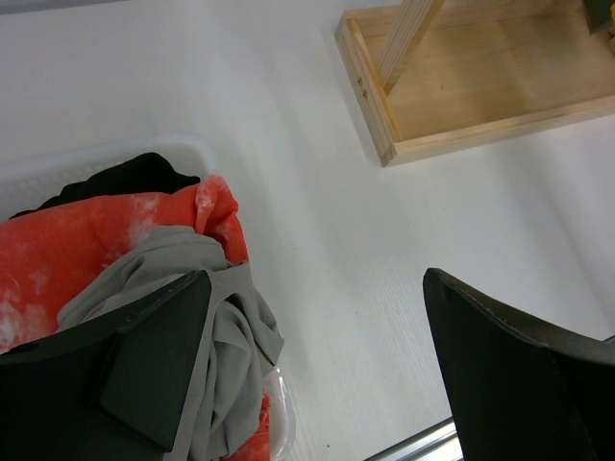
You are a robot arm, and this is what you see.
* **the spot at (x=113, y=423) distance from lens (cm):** 8.1
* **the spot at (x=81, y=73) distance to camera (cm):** 50.9
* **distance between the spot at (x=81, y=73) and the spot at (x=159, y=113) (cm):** 11.9
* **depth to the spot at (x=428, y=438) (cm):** 47.0
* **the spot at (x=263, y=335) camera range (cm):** 28.9
